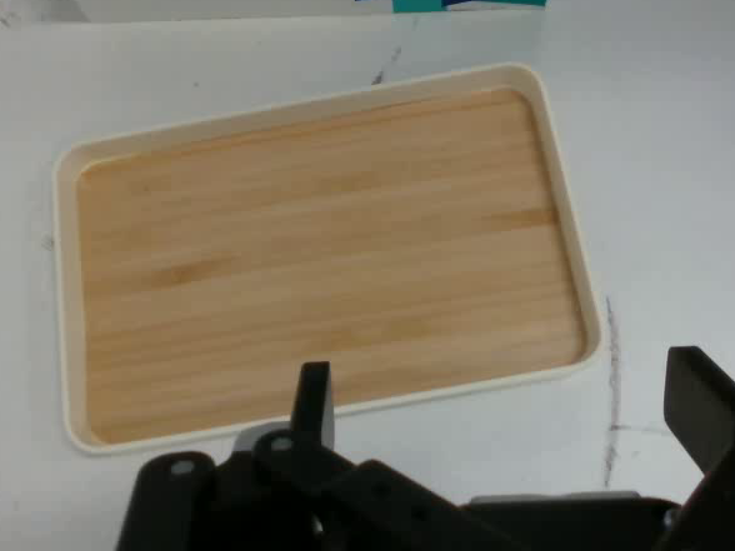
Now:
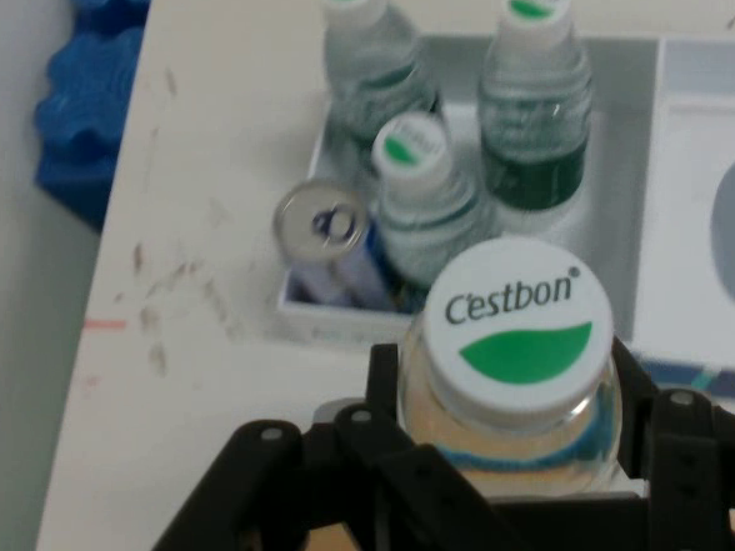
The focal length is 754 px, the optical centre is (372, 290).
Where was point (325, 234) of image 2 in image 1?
out of view
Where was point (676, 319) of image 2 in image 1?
out of view
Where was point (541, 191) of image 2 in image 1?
out of view
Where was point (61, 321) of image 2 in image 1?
out of view
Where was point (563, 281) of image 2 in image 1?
out of view
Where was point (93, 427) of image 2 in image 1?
out of view
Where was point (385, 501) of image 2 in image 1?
on the gripper
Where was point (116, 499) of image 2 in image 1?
out of view
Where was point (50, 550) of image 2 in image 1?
out of view
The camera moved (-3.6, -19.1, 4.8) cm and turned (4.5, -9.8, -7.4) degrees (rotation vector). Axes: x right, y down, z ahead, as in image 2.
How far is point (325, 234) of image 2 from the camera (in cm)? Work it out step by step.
Same point in image 1: out of view, so can't triangulate
Estimated depth ≈ 37.1 cm
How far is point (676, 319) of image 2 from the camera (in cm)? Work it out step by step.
Same point in image 1: out of view, so can't triangulate
Estimated depth ≈ 37.7 cm
